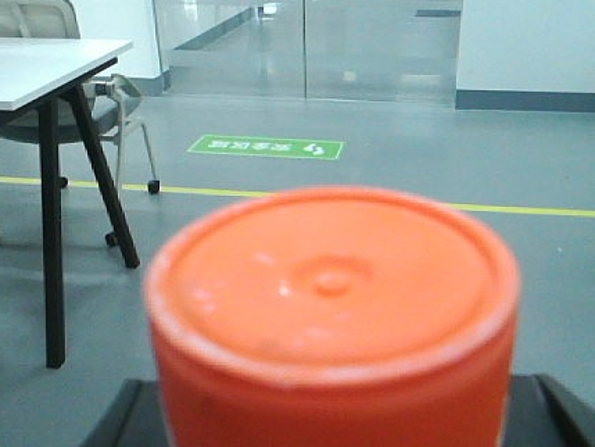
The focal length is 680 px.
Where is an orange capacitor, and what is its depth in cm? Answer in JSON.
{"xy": [332, 383], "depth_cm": 6.7}
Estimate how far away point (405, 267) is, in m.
0.082
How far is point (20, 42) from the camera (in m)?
2.012
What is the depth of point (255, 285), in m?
0.080
